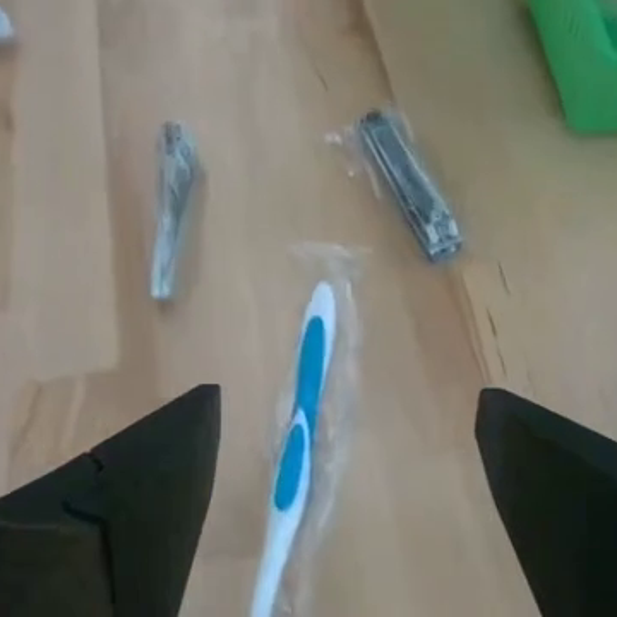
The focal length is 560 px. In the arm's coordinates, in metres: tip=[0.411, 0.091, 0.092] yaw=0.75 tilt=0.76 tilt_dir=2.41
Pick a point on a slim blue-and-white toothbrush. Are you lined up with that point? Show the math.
Slim blue-and-white toothbrush: at (299, 441)
Spot straight below the gripper: (358, 468)
Offset right in the picture ≈ -0.021 m
Offset up in the picture ≈ 0.008 m
Picture right, in the arm's axes = (cos(yaw), sin(yaw)) = (cos(0.75), sin(0.75)) = (0.732, 0.682)
Picture up, in the arm's axes = (-sin(yaw), cos(yaw)) = (-0.682, 0.732)
Move = offset right × picture right + offset up × picture up = -0.021 × (0.732, 0.682) + 0.008 × (-0.682, 0.732) = (-0.021, -0.008) m
Target = tip + move = (0.411, 0.091) + (-0.021, -0.008) = (0.390, 0.083) m
Length of the move = √((-0.021)² + (-0.008)²) = 0.022 m
Lined up (within 0.02 m)? 0.022 ≥ 0.02, so no
